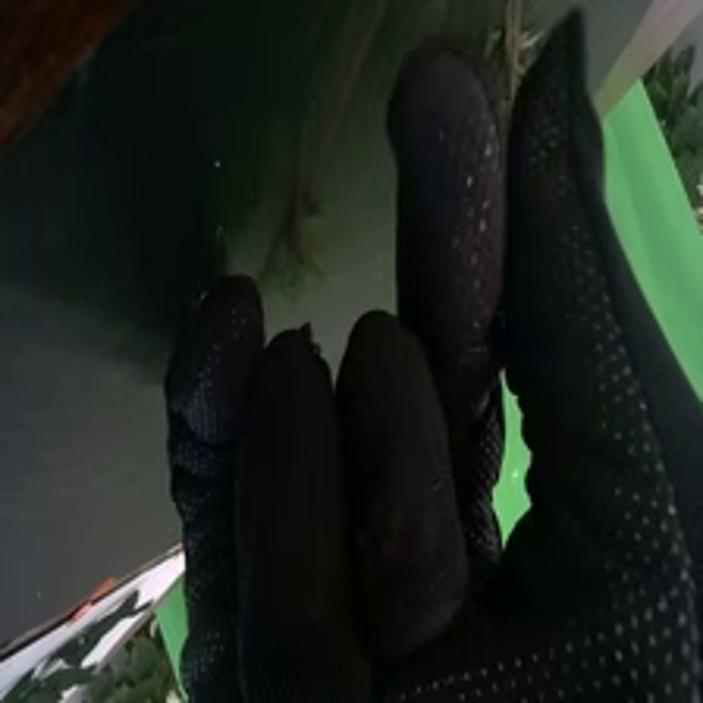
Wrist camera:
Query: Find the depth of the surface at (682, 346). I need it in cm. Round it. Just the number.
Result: 112
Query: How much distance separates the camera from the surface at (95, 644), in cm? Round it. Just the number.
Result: 28
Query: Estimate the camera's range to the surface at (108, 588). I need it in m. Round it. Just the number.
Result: 0.23
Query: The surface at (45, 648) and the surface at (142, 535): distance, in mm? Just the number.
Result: 62
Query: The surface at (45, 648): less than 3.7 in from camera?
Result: No.
